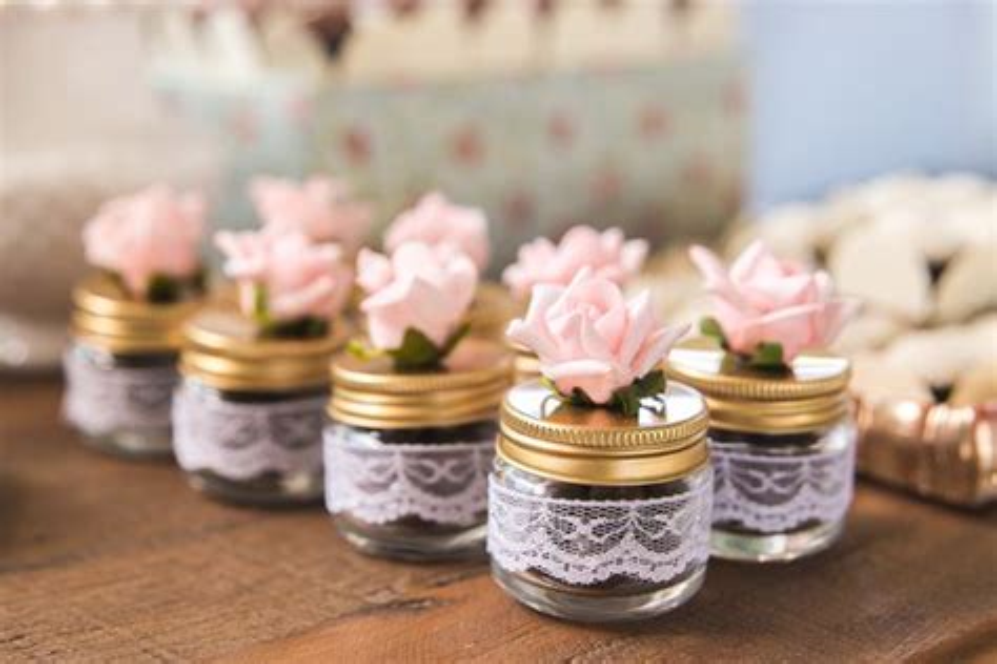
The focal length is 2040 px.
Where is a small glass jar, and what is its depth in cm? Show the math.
Location: (600, 505)
Edge pixels: (543, 612), (669, 383)
Apparent size = √((669 - 543)² + (612 - 383)²) = 261 px
True size ≈ 5.7 cm
Depth = focal length · true size / apparent size = 2040 · 5.7 / 261 = 44.6 cm
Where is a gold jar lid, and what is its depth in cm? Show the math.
Location: (604, 438)
Edge pixels: (499, 433), (705, 442)
Apparent size = √((705 - 499)² + (442 - 433)²) = 206 px
True size ≈ 4.4 cm
Depth = focal length · true size / apparent size = 2040 · 4.4 / 206 = 43.6 cm
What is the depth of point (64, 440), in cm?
58.6
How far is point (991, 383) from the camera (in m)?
0.529
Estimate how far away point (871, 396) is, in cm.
52.9
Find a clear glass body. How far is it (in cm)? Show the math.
Location: (615, 587)
Edge pixels: (493, 562), (701, 581)
Apparent size = √((701 - 493)² + (581 - 562)²) = 209 px
True size ≈ 4.6 cm
Depth = focal length · true size / apparent size = 2040 · 4.6 / 209 = 44.9 cm
